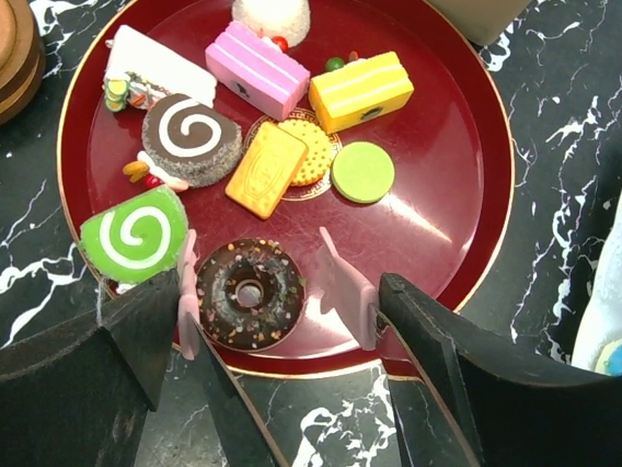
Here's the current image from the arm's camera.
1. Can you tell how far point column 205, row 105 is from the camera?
The camera is 29.7 cm from point column 205, row 105.
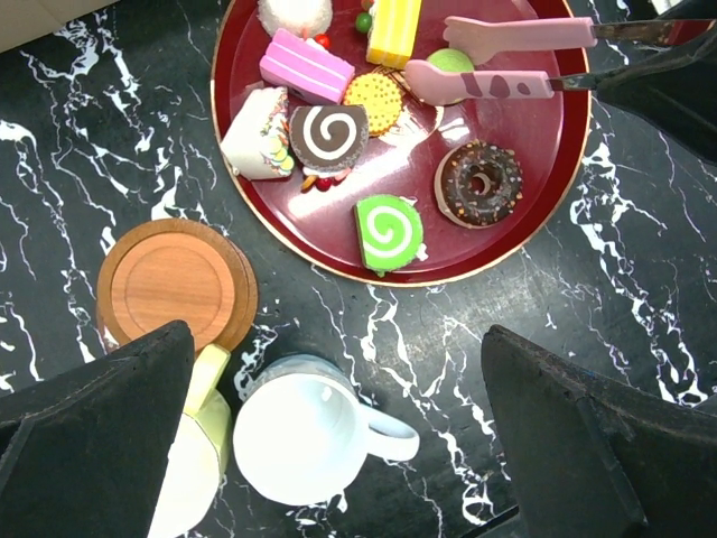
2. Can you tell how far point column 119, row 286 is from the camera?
The camera is 34.2 cm from point column 119, row 286.
